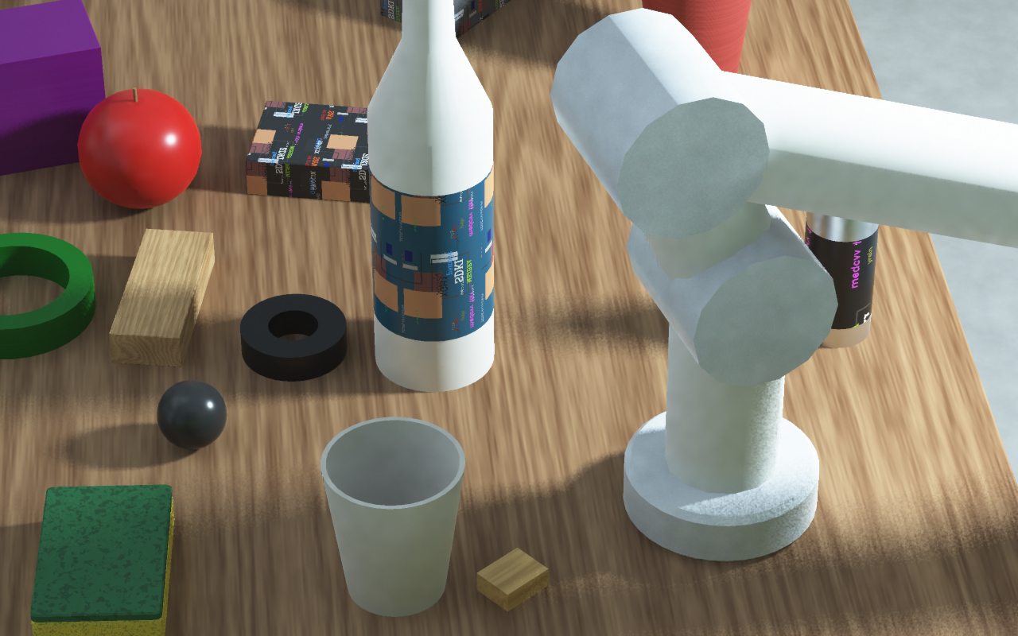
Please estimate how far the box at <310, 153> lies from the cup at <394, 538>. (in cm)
Just about 45 centimetres.
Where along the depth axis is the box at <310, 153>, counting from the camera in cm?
That's 217 centimetres.
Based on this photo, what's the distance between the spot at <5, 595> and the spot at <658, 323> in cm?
~47 centimetres
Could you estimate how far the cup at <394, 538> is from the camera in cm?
Approximately 179 centimetres.
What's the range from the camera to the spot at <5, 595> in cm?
Roughly 185 centimetres.
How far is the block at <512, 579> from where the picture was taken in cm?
Roughly 184 centimetres.
